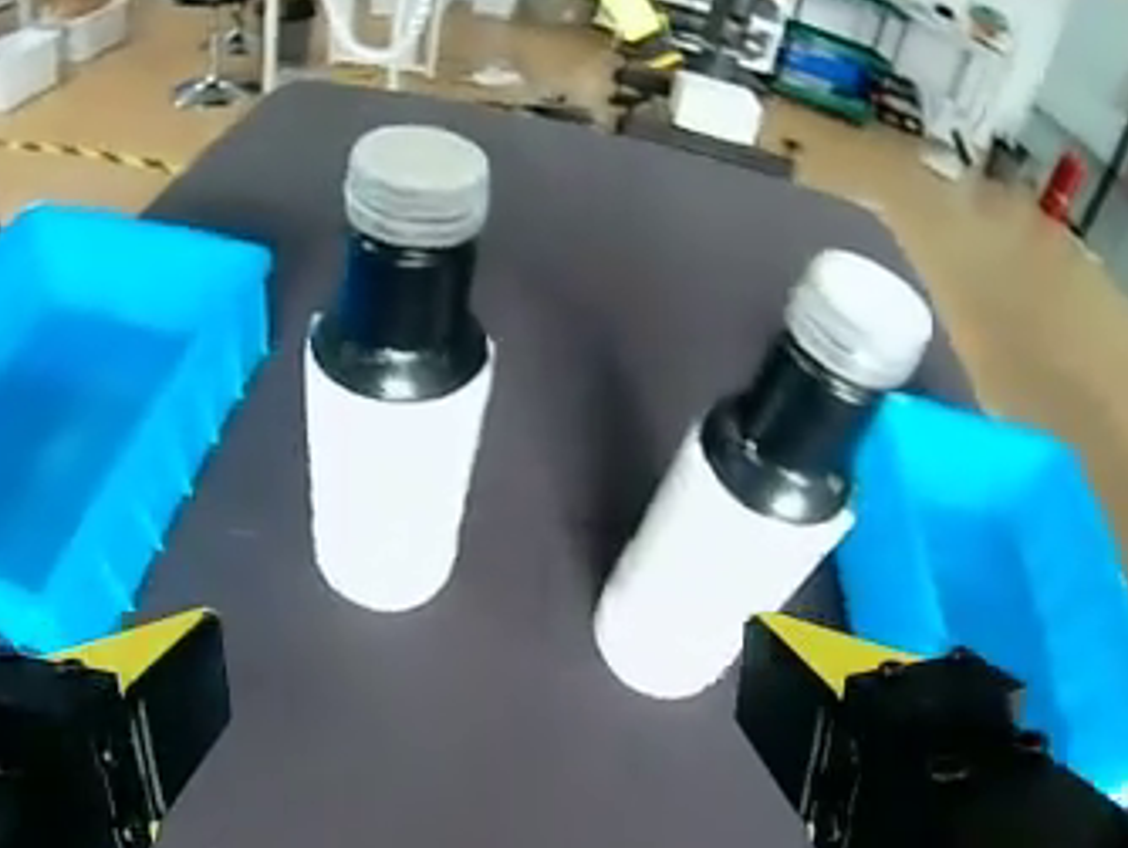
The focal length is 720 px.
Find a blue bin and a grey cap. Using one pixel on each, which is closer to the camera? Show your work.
Blue bin: at (8, 461), depth ≈ 29.6 cm
Grey cap: at (413, 177), depth ≈ 18.2 cm
Depths: 18.2 < 29.6
Answer: grey cap
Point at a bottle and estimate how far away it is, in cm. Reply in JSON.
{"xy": [744, 515], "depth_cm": 21.1}
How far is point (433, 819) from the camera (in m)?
0.23
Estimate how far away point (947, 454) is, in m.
0.37
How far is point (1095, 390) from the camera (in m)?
2.01
